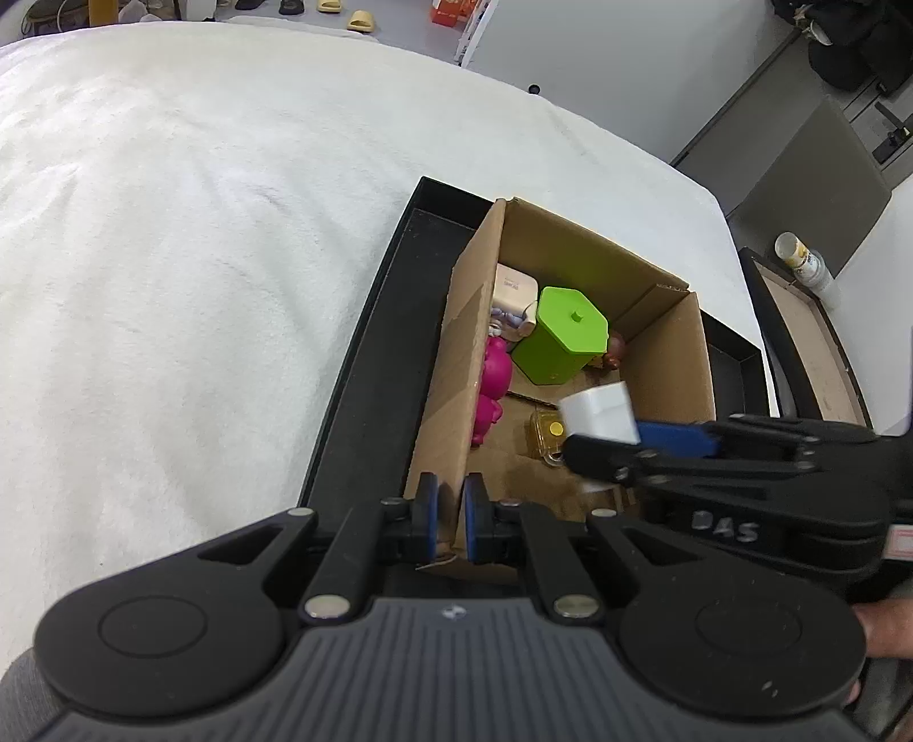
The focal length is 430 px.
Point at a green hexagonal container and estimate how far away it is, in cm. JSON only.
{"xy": [564, 337], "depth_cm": 24.3}
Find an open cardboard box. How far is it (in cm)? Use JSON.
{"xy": [667, 354], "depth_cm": 26.0}
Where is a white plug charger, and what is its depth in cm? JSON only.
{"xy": [600, 411], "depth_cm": 17.3}
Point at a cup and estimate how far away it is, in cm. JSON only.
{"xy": [799, 263], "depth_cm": 59.0}
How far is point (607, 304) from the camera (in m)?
0.277
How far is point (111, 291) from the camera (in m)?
0.209
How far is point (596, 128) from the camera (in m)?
0.502
